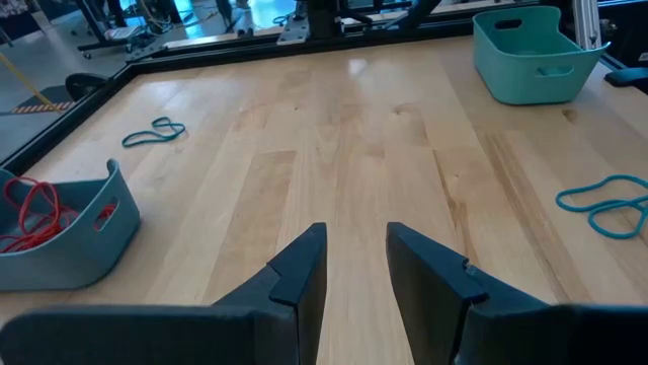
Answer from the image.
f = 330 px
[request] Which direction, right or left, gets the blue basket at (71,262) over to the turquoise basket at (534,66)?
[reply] right
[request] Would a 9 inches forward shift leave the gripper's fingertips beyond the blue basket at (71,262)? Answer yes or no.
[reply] yes
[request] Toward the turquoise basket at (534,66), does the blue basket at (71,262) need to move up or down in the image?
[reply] up
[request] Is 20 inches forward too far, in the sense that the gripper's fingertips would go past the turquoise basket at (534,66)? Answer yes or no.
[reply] yes
